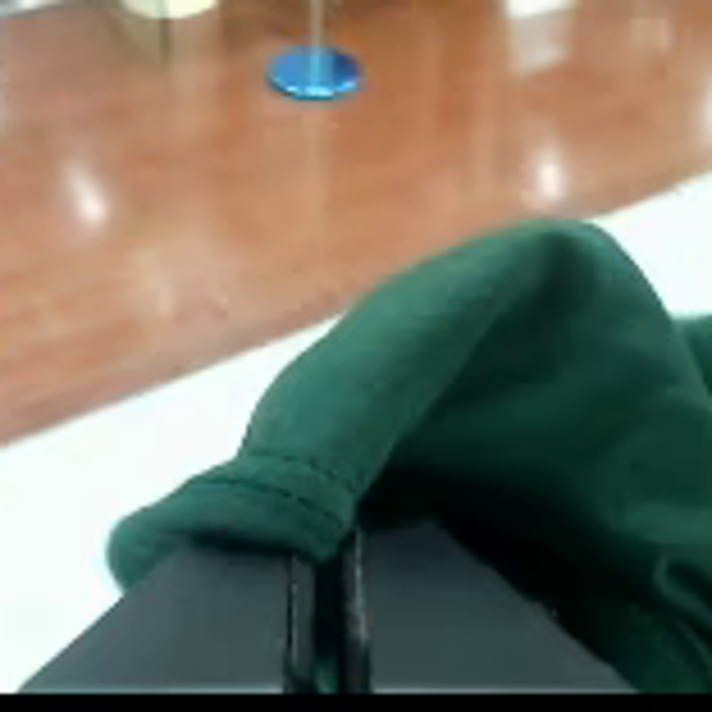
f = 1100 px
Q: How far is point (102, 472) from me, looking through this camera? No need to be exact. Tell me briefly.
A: Its depth is about 35 inches.
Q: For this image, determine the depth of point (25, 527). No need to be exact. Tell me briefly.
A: Around 33 inches.
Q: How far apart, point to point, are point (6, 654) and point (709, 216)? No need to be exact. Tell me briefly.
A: ~31 inches
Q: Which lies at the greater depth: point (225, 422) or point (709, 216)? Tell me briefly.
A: Point (709, 216) is the more distant one.
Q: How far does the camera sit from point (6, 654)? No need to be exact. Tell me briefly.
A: Depth: 30 inches.
